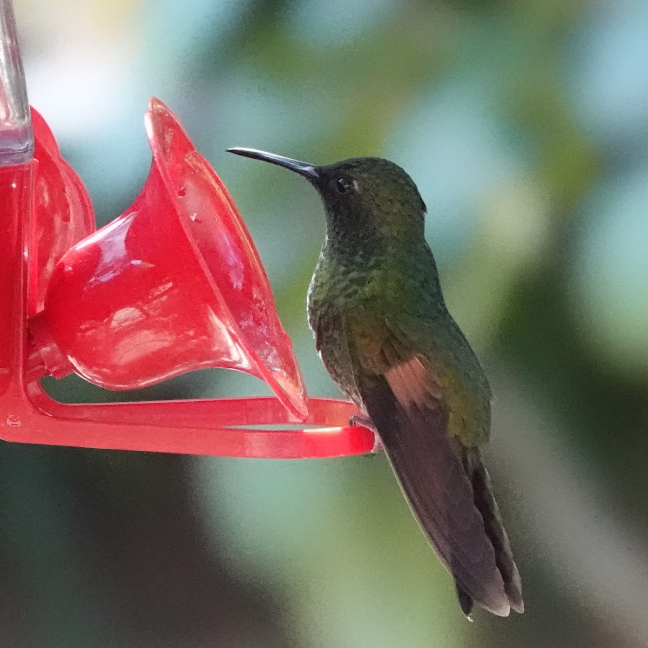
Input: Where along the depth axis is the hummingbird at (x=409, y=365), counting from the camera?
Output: Around 7.3 inches
